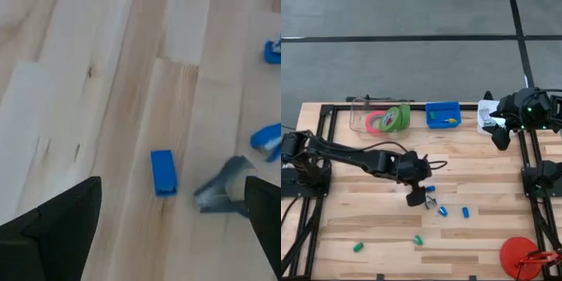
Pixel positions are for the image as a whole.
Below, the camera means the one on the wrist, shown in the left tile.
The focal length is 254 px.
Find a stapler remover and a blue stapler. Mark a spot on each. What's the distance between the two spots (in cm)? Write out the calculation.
Stapler remover: at (221, 187), depth ~ 20.4 cm
Blue stapler: at (163, 172), depth ~ 19.9 cm
Gap in the image plane ~ 4.8 cm
Depth gap = 20.4 - 19.9 = 0.5 cm
Straight-line distance = sqrt(gap in the image plane**2 + depth gap**2) = sqrt(4.8**2 + 0.5**2) = 4.8 cm
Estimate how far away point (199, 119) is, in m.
0.234
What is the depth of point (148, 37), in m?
0.252
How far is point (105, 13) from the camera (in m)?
0.258
